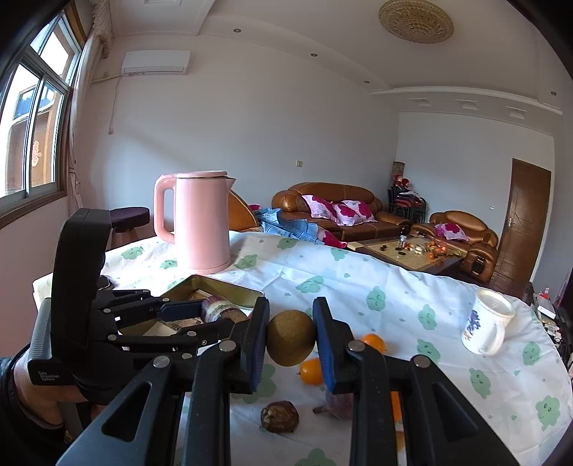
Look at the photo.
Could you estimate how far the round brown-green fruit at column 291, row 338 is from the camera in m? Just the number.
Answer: 0.10
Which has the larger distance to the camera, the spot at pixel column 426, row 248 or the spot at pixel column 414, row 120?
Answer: spot at pixel column 414, row 120
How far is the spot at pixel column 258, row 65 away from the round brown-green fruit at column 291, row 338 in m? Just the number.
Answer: 3.22
